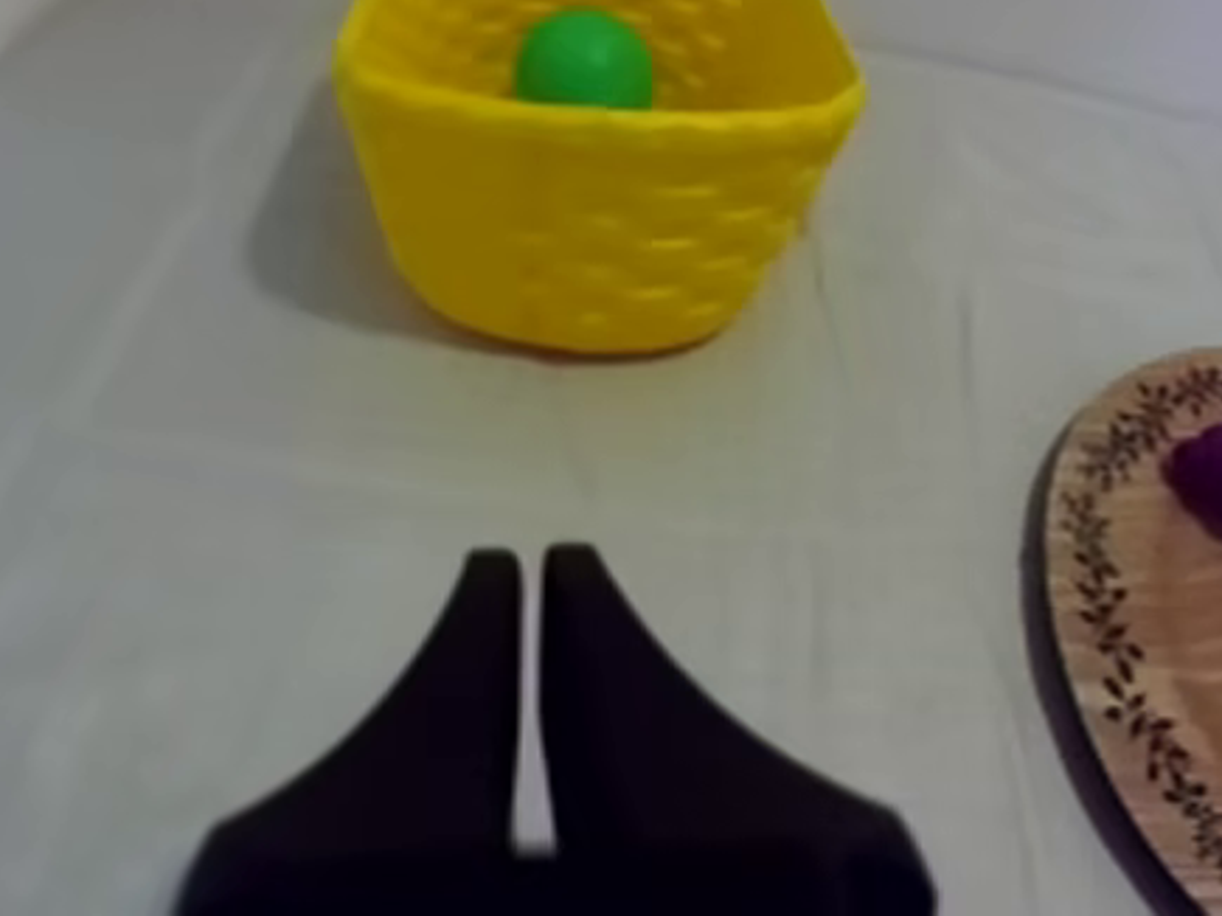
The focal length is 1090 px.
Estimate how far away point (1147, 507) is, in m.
0.373
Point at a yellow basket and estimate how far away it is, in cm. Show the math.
Position in the image: (591, 223)
Endpoints: (339, 81), (827, 162)
Apparent size = √((827 - 339)² + (162 - 81)²) = 495 px
True size ≈ 17.3 cm
Depth = focal length × true size / apparent size = 1090 × 17.3 / 495 = 38.1 cm
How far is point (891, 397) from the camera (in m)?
0.431
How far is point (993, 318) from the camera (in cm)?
47.2
